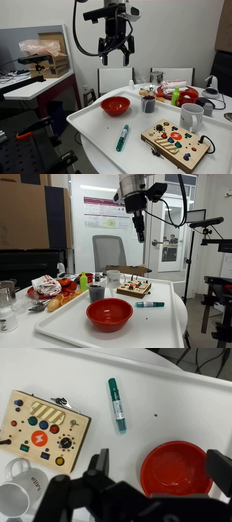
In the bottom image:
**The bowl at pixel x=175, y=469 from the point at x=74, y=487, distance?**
Best guess: 37.8 centimetres.

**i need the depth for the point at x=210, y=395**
About 41.8 centimetres from the camera.

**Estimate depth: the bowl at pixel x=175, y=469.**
Roughly 44.1 centimetres from the viewpoint.

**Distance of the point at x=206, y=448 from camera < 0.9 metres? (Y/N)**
Y

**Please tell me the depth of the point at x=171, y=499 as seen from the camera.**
Approximately 9.4 centimetres.

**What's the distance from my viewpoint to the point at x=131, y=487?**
Depth: 9.5 centimetres.

